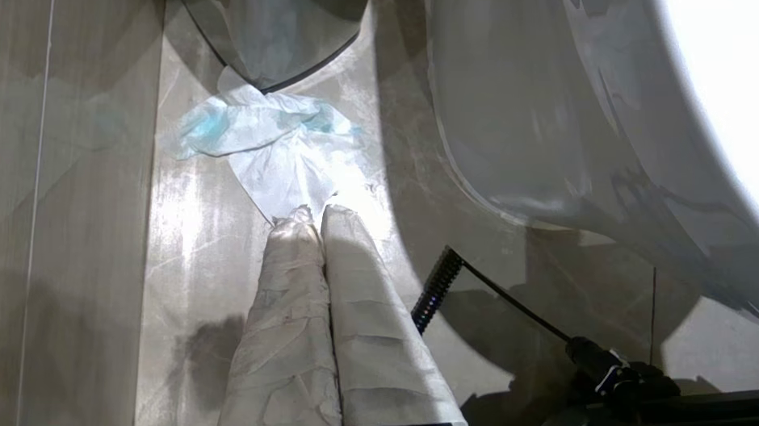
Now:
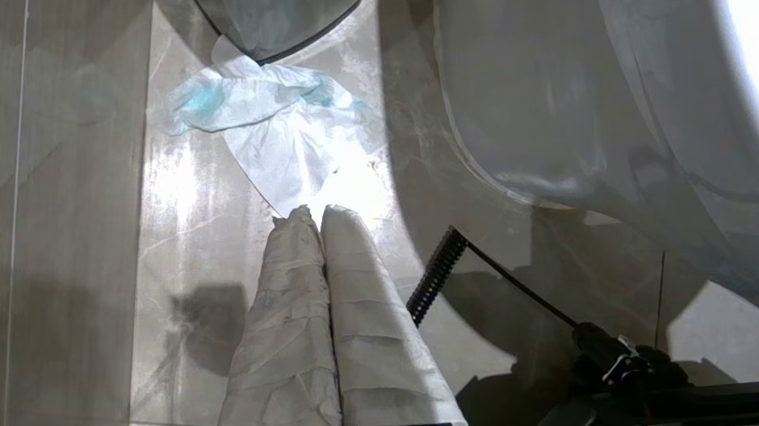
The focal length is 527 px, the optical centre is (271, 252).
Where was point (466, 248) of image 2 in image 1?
[462, 267]
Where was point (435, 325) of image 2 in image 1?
[434, 343]
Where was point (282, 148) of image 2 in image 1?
[284, 171]
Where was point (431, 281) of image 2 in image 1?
[429, 299]
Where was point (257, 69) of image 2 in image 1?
[261, 97]
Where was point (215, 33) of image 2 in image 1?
[221, 64]
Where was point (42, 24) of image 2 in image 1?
[63, 52]
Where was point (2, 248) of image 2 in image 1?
[21, 255]
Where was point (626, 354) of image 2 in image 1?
[617, 365]
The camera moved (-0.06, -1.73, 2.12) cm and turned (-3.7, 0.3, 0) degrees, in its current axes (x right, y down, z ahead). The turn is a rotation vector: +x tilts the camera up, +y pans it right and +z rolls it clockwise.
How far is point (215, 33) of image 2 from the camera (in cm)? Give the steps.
Match in image 1: (221, 64)
Lens distortion: small
Without the rotation = (221, 64) rotated by (3.7, -0.3, 0) degrees = (217, 25)
Parallax in y = 25 - 33 = -8 px, too small to triangulate
Estimated depth ≈ 61.0 cm
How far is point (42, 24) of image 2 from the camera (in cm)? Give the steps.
Match in image 1: (63, 52)
Lens distortion: small
Without the rotation = (63, 52) rotated by (3.7, -0.3, 0) degrees = (54, 12)
Parallax in x = 54 - 42 = 12 px
Pixels from centre = 54 - 271 = -217 px
Depth = (focal length * move right - pixels from centre * move ahead) / parallax = (527 * (-0.06) - (-217) * 2.12) / 12 = (-31.62 - (-460.04)) / 12 = 428.42 / 12 = 35.7 cm
